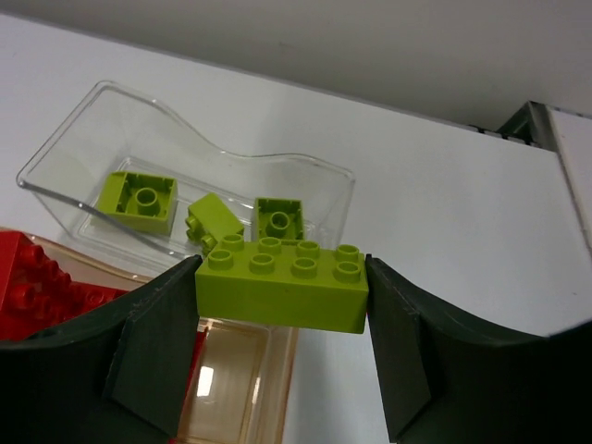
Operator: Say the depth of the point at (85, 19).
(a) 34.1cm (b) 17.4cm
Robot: (a) 34.1cm
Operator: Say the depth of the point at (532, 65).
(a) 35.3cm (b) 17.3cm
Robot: (a) 35.3cm
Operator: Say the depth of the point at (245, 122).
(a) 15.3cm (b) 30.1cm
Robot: (b) 30.1cm
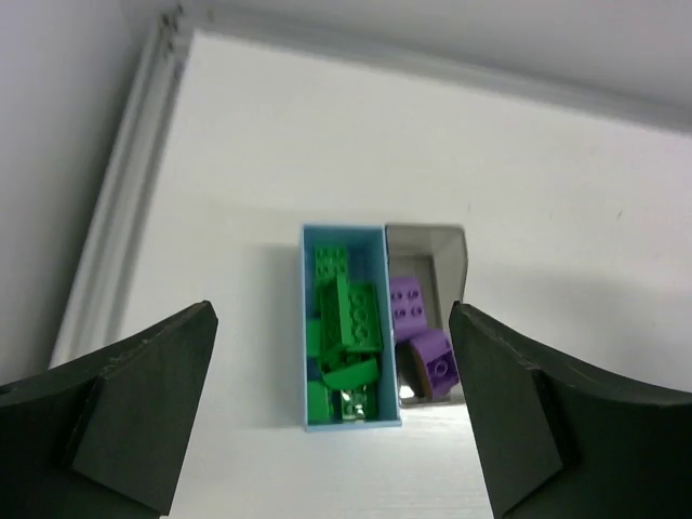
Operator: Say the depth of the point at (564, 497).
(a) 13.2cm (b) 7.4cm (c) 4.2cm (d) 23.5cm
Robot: (b) 7.4cm
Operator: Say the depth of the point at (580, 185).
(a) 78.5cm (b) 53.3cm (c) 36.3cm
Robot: (b) 53.3cm
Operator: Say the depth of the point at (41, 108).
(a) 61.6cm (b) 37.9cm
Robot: (b) 37.9cm
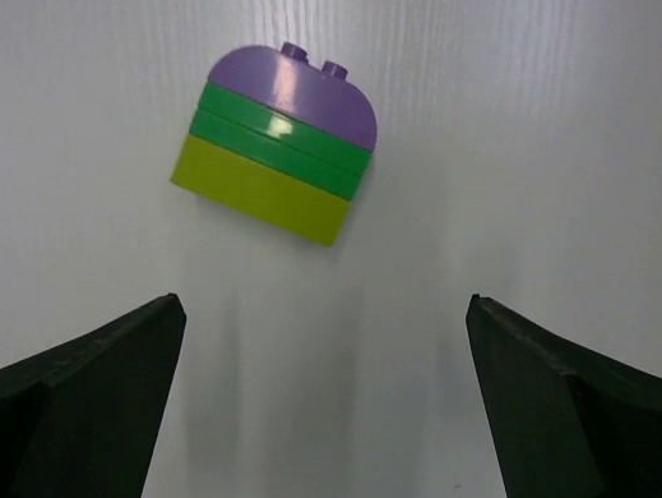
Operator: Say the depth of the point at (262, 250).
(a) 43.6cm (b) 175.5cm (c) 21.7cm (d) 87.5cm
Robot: (c) 21.7cm
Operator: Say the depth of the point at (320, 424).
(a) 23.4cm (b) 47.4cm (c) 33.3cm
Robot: (a) 23.4cm
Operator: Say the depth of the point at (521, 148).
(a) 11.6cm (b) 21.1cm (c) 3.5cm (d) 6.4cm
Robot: (b) 21.1cm
